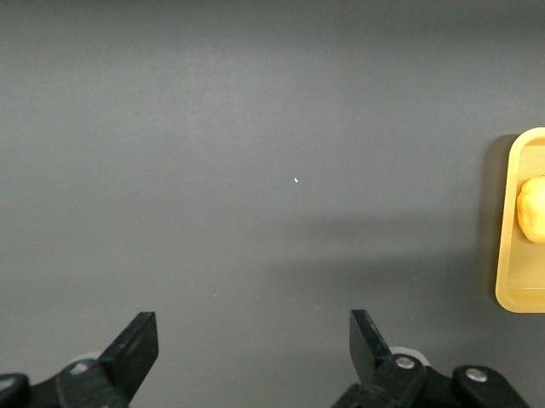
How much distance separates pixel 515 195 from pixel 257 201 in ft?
1.212

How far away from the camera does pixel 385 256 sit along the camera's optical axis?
498mm

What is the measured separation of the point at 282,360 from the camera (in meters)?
0.533

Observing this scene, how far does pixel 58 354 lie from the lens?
54.6 cm

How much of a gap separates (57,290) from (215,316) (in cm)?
25.8

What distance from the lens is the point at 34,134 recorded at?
48.5cm

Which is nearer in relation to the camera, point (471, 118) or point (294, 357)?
point (471, 118)

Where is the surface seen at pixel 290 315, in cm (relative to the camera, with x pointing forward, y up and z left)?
(52.0, -17.1, -2.5)

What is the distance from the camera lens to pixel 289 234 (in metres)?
0.497

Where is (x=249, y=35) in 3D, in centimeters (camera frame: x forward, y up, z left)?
(45.2, 23.8, 3.6)

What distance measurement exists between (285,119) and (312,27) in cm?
12.8

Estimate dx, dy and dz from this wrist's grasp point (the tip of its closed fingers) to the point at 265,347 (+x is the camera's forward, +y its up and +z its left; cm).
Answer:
(36.6, -16.3, 0.6)

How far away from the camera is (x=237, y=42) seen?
0.454 meters

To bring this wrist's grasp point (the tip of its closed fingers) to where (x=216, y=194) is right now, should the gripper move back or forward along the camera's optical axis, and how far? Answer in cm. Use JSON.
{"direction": "forward", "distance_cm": 32.6}

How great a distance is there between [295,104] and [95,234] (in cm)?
36.1

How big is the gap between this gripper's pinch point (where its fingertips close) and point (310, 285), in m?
0.356

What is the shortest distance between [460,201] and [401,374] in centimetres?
44.9

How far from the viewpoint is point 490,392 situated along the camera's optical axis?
0.295 ft

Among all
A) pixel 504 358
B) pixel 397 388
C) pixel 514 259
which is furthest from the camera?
pixel 504 358

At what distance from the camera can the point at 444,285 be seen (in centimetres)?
50.2

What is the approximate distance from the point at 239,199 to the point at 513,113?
404 mm

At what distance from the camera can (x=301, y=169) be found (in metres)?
0.480

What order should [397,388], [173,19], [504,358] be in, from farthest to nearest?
[504,358] → [173,19] → [397,388]

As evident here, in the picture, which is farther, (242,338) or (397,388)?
(242,338)

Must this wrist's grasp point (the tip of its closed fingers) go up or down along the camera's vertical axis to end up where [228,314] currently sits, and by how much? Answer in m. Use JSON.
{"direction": "down", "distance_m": 0.107}

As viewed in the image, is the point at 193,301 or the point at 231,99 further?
the point at 193,301

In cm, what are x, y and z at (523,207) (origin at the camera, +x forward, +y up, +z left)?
(45.0, 0.0, -34.2)
